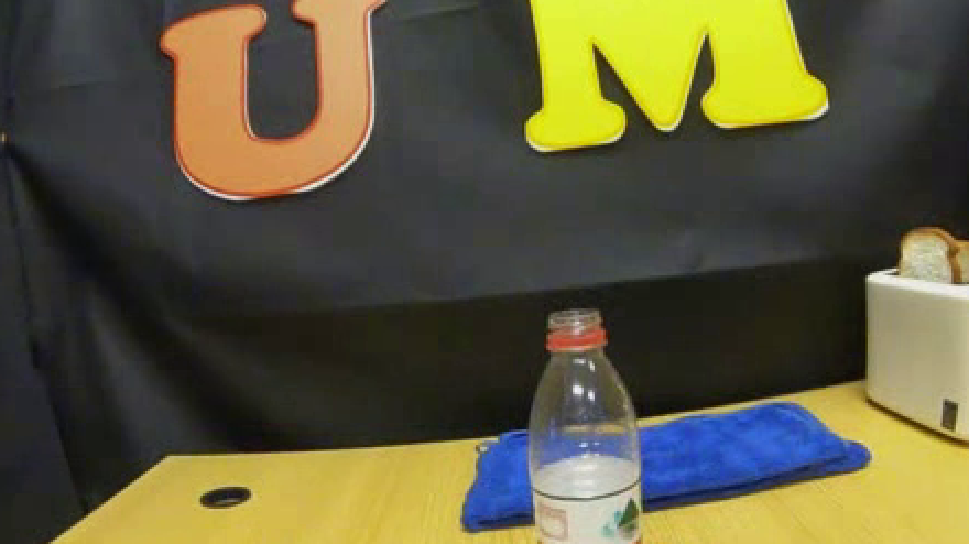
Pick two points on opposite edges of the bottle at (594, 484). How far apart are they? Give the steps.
Actual span ≈ 5.2 cm
Edges: (531, 484), (639, 484)
Apparent span = 639 - 531 = 108 px
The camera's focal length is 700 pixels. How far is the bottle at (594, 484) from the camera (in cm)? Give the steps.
Depth = focal length × actual span / apparent span = 700 × 5.2 / 108 = 33.7 cm
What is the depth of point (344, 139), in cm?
73.7
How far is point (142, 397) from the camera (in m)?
0.782
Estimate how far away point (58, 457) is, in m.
0.727
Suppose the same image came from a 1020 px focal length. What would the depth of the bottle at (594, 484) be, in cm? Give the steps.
Depth = focal length × actual span / apparent span = 1020 × 5.2 / 108 = 49.1 cm
